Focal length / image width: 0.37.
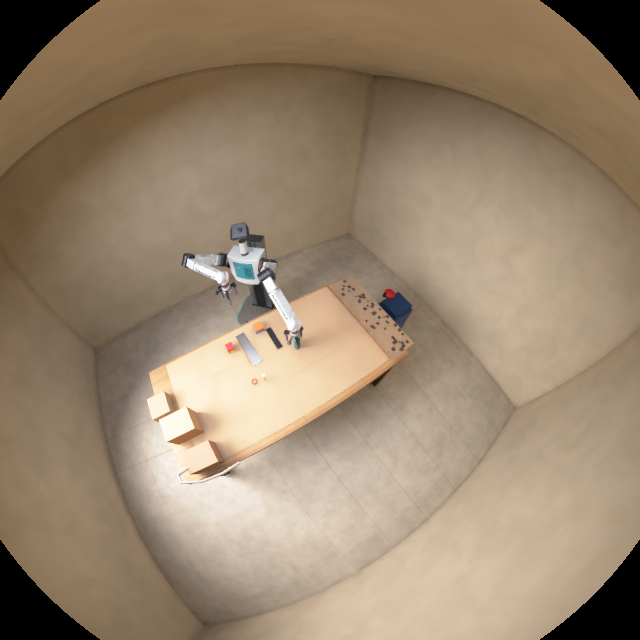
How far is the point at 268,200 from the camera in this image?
105.63 inches

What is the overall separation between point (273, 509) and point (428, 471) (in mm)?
1623

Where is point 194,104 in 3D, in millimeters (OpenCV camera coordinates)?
(-1171, -2010, 1284)

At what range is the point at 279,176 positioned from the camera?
8.177 feet

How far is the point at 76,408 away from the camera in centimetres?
148.6

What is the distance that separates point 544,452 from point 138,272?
4.62 meters

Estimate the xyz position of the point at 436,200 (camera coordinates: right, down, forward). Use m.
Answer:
(1.380, -1.415, 2.283)

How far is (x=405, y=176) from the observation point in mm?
2457

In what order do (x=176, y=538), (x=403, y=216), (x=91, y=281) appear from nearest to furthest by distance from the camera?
(x=176, y=538) < (x=91, y=281) < (x=403, y=216)

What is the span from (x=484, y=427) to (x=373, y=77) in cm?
468.5

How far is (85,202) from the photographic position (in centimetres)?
124.0

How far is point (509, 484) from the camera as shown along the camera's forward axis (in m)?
1.16

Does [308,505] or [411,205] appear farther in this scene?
[411,205]

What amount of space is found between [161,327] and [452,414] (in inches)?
153.81

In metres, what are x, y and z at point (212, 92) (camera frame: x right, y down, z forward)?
(-1.011, -2.140, 1.277)

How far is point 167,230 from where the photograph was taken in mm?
2143

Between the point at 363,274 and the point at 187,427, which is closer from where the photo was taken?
the point at 187,427

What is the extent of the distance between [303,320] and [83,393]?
9.752ft

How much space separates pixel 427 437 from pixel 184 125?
4053 mm

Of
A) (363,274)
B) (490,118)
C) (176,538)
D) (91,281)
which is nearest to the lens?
(490,118)

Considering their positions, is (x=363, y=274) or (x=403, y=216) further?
(x=363, y=274)

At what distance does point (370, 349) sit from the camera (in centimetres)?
189.3

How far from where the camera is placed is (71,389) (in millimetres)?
1531
